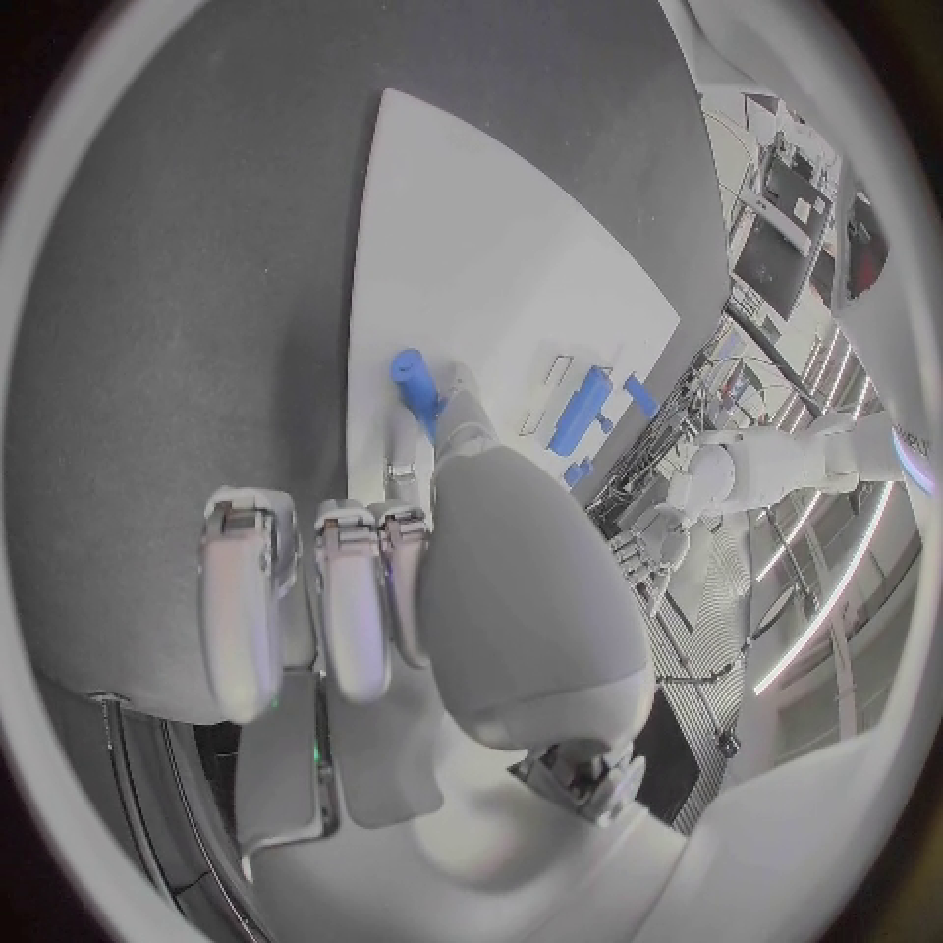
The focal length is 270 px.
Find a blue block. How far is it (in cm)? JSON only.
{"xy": [590, 397], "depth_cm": 17.4}
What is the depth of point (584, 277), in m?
0.132
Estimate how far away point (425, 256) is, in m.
0.084
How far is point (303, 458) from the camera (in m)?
0.115
